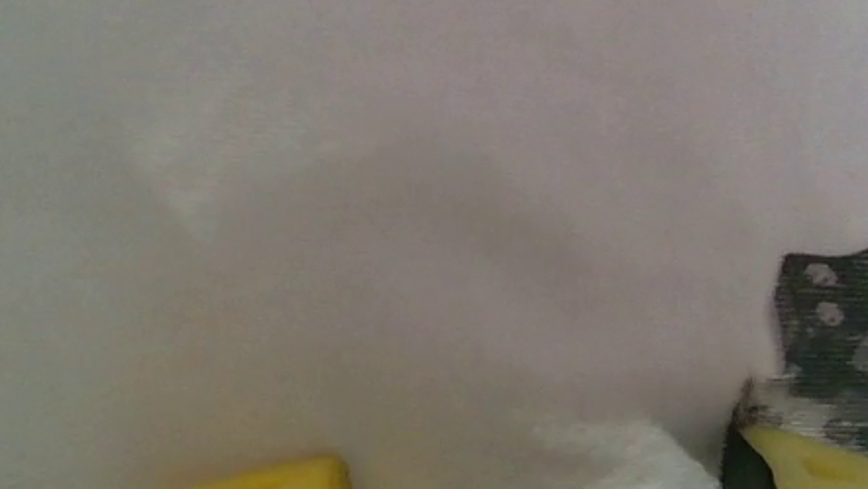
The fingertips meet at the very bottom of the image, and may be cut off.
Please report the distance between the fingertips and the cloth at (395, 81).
49 mm.
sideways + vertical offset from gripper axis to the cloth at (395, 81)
Left: 16 mm, up: 45 mm.
